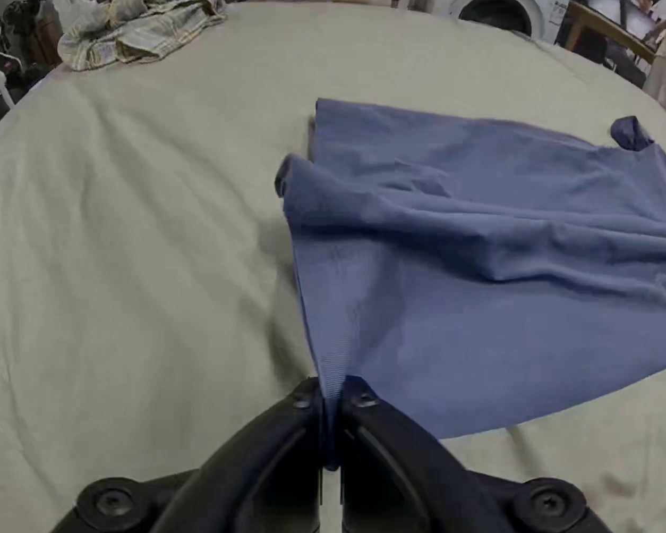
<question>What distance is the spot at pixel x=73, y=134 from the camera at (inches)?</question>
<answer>~10.0 in.</answer>
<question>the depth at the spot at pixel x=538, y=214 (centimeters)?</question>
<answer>~19.1 cm.</answer>
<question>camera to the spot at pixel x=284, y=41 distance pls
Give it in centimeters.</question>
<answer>~38.4 cm.</answer>
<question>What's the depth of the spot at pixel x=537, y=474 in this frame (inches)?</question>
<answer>~5.0 in.</answer>
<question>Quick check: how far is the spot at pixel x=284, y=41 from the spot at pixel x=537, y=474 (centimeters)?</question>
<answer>~57.6 cm.</answer>
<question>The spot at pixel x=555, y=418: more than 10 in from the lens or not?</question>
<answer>No.</answer>
